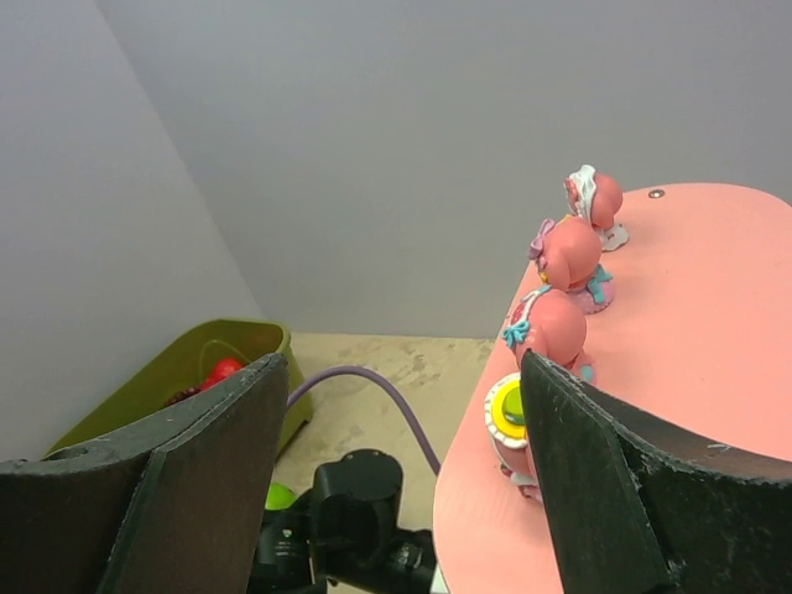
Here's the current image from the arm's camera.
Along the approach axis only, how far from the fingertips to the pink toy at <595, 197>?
0.194 metres
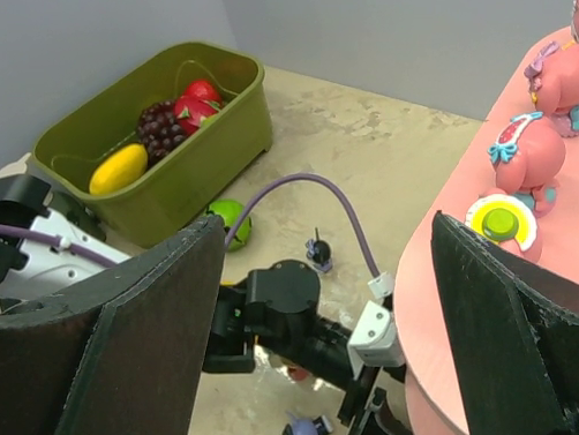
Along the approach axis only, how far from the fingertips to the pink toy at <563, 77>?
0.148 metres
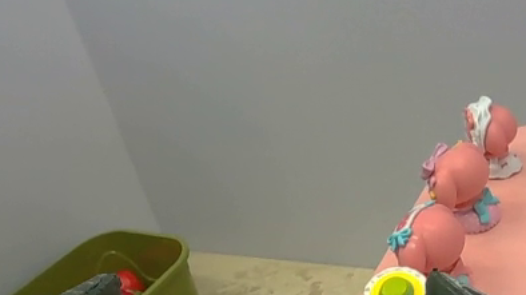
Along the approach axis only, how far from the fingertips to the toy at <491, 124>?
0.223 metres
